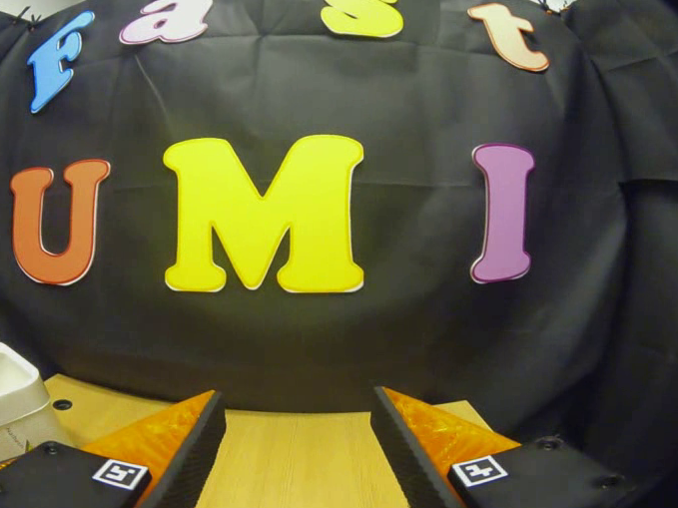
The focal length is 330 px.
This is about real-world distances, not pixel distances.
Input: Distance between the point at 493,187 and the point at 311,113 please
Output: roughly 0.330 m
Input: depth of the point at 311,113
Output: 0.457 m or so.
Input: I'd like to know the distance between the point at 114,78 and the point at 389,18.
Output: The distance is about 0.548 m.
Input: At what distance from the camera does the point at 493,187 appear?
Output: Roughly 0.483 m.
Input: Find the depth of the point at 290,279.
Output: 0.482 m from the camera.
Input: The point at 389,18 is how far from the camera?
Output: The camera is 0.441 m from the point at 389,18.
Input: Tell me how far into the scene the point at 114,78 sits, measured from the camera.
Output: It's about 0.401 m away.
Input: The point at 492,308 is how far from the camera?
Output: Approximately 0.517 m.
